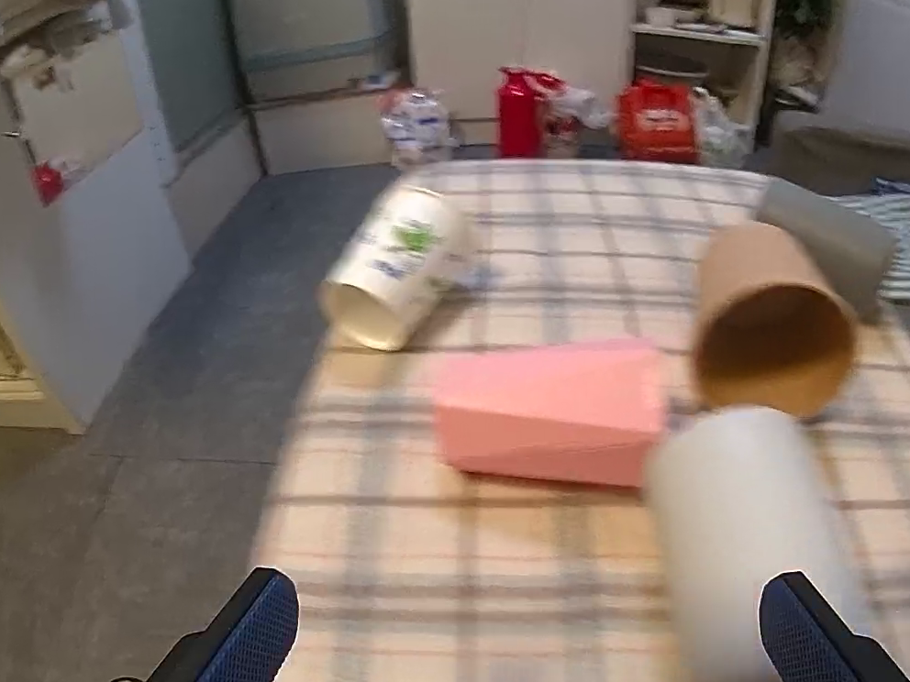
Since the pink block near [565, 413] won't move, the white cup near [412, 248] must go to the right in the image to meet it.
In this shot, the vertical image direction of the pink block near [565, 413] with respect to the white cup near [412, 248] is down.
